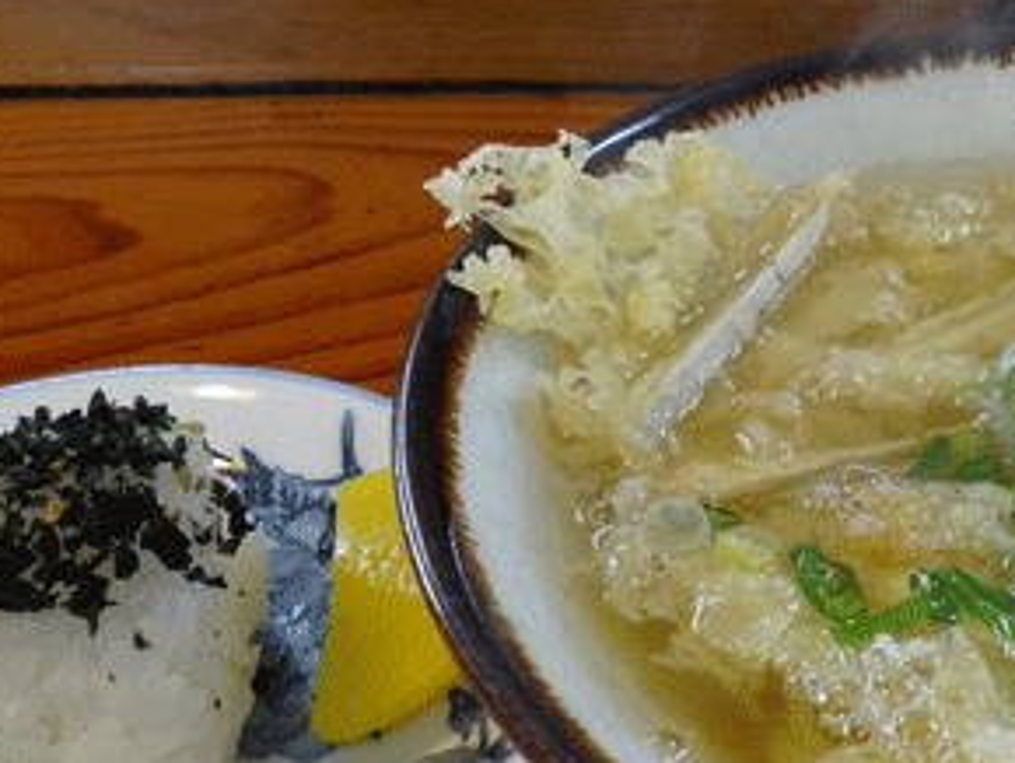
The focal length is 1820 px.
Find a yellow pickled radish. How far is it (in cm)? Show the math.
Position in the image: (376, 624)
Opposite edges: (376, 470), (376, 729)
Size in pixels = 729 − 470 = 259 px
Real size ≈ 3.9 cm
Distance from the camera = focal length × real size ÷ size in pixels = 1820 × 3.9 ÷ 259 = 27.4 cm
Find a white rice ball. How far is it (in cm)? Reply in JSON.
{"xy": [82, 740], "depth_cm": 25.2}
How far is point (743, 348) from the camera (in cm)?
28.6
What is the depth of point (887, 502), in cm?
25.3
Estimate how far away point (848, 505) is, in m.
0.255
